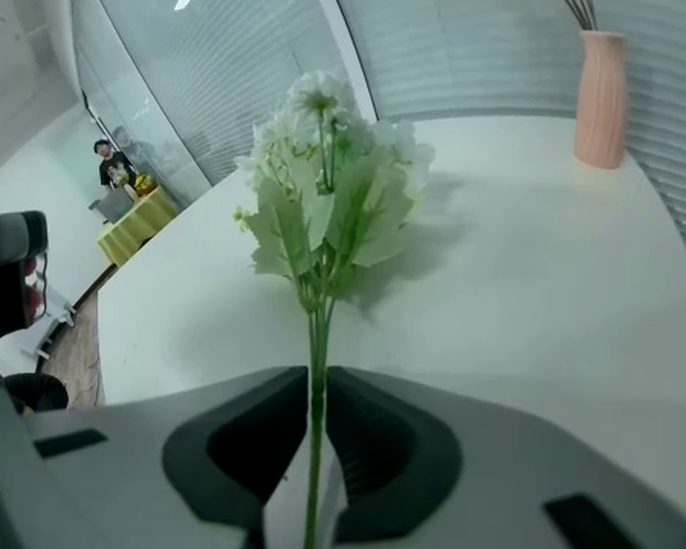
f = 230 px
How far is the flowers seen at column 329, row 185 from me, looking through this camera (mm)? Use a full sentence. The flowers seen at column 329, row 185 sit 134 millimetres from the camera.
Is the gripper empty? No, it is holding something between its jaws.
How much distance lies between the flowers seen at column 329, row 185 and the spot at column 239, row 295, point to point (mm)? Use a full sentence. distance from the flowers seen at column 329, row 185 to the spot at column 239, row 295 is roughly 142 millimetres
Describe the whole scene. A gripper holds white flowers with green leaves above a white table, and a pink vase with a few stems stands near the table's far right edge. Behind the table are glass panels with blinds. On the left, in the background, a person in a dark shirt is by a table with a yellow cloth.
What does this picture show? A gripper holds a bunch of white flowers with green leaves by the stems over a white table.
